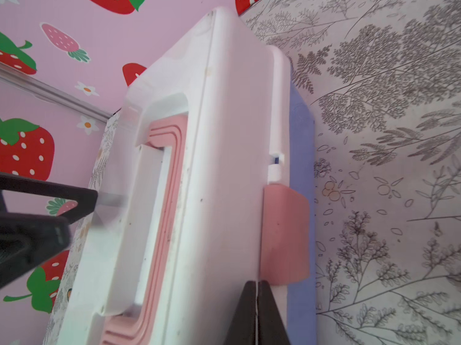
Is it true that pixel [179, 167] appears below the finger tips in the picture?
No.
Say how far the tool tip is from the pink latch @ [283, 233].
That's about 3.0 centimeters.
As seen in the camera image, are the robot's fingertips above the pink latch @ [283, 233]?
No.
